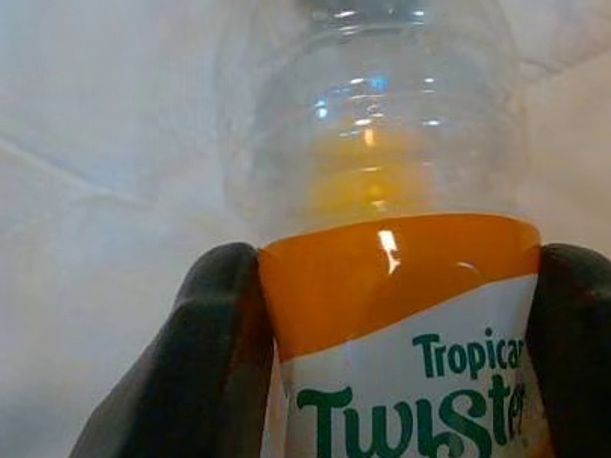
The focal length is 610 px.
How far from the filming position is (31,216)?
0.437 feet

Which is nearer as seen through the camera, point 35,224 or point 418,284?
point 418,284

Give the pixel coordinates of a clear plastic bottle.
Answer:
(396, 301)

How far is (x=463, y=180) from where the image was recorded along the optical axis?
0.291 feet

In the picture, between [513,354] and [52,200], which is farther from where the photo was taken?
[52,200]

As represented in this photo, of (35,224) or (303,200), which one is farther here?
(35,224)

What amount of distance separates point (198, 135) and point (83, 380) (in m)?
0.054

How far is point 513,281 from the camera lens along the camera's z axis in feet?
0.274

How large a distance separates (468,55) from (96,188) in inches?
3.22

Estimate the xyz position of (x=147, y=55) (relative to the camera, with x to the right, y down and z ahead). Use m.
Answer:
(-0.036, -0.040, 0.142)

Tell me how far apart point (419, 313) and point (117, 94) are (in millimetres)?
92

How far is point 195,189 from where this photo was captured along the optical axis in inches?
5.05

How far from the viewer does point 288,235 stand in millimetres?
94

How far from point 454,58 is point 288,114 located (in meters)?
0.028

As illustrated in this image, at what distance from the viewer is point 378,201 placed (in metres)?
0.087

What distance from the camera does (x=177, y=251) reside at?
0.124 metres

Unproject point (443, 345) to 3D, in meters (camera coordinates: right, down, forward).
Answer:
(0.018, 0.015, 0.079)

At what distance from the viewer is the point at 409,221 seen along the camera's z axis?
0.268ft
